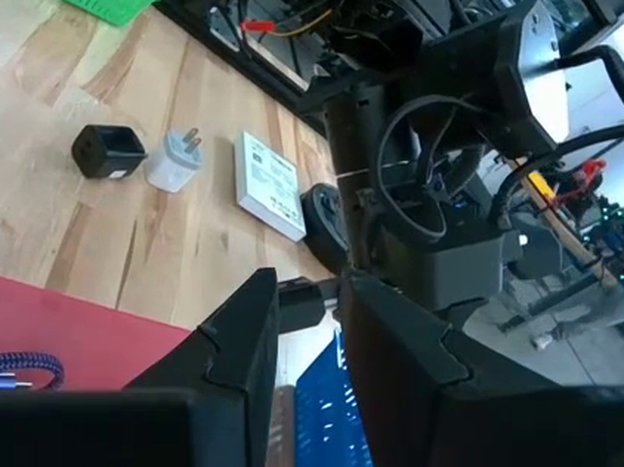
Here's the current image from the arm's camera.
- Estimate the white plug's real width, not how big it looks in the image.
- Maybe 3.4 centimetres.
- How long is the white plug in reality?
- 5.6 centimetres end to end.
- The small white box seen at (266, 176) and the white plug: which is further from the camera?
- The small white box is more distant.
